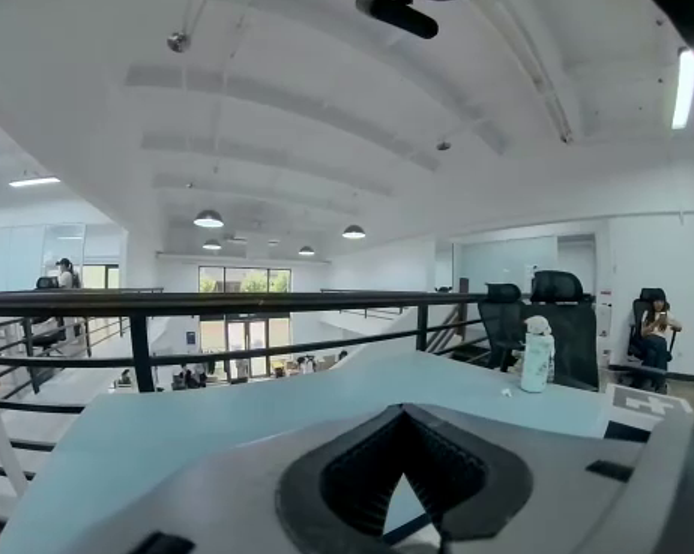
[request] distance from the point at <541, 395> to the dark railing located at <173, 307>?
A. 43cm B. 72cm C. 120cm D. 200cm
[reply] C
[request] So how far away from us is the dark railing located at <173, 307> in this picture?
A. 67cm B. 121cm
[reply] A
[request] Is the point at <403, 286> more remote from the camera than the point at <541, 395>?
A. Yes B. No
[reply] A
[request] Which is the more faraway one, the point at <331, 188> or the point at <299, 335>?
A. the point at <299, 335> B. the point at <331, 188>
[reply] A
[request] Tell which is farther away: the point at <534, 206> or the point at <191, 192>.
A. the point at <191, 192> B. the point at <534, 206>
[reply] A
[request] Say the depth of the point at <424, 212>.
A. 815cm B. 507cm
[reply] B
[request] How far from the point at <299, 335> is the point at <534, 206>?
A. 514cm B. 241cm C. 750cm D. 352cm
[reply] C
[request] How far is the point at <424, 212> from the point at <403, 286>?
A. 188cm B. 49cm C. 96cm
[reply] A
